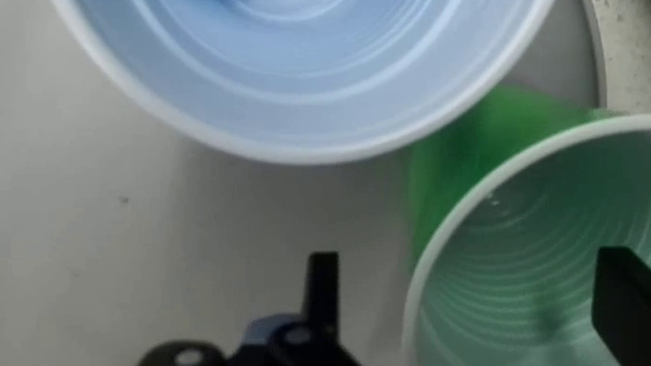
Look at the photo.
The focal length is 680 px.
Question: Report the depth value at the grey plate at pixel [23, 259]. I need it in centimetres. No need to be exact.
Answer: 25 cm

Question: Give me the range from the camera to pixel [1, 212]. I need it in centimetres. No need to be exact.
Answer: 25 cm

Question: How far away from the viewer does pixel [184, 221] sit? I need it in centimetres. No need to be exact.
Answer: 25 cm

